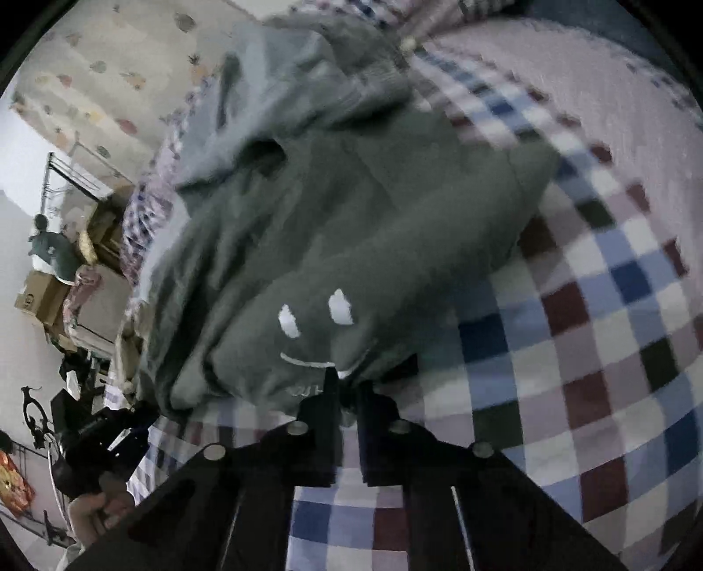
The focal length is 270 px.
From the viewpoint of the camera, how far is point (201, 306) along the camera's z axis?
204 millimetres

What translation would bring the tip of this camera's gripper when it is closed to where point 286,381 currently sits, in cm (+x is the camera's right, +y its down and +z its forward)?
(-3.4, 0.4, 0.9)

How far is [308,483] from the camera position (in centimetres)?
6.5

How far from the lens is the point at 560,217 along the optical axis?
11.9cm

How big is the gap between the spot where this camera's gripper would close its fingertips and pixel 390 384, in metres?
0.03

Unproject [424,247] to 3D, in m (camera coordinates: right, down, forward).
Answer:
(0.032, -0.024, 0.108)

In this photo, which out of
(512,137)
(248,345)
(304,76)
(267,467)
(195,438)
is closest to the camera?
(267,467)

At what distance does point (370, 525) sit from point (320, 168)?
218 millimetres

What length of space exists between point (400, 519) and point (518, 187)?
0.562ft

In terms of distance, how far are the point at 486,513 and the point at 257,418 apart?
175mm

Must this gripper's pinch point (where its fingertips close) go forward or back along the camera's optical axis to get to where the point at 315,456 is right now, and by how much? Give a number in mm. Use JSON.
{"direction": "back", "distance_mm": 58}

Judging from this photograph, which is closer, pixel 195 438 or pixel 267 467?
pixel 267 467

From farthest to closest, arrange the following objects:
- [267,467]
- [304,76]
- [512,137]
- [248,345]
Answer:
[304,76]
[512,137]
[248,345]
[267,467]

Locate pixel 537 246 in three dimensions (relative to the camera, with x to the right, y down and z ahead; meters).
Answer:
(0.109, -0.033, 0.125)

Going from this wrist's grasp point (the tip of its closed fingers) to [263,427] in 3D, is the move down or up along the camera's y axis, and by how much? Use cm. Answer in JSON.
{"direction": "down", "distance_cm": 5.3}

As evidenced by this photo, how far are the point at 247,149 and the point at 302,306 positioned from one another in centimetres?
21.2

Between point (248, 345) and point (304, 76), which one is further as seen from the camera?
point (304, 76)

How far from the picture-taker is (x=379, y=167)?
16.4cm

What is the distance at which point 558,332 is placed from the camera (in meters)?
0.10

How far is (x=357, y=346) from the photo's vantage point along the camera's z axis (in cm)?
11.6

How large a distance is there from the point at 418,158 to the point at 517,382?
0.486ft

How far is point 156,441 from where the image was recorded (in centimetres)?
26.4

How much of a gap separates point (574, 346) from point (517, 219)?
2.70 inches

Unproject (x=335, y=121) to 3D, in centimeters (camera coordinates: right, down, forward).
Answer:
(-1.3, -19.0, 23.5)

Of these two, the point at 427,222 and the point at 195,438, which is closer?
the point at 427,222

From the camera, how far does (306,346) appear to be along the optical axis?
0.408 feet

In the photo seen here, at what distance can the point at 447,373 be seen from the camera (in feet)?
0.43
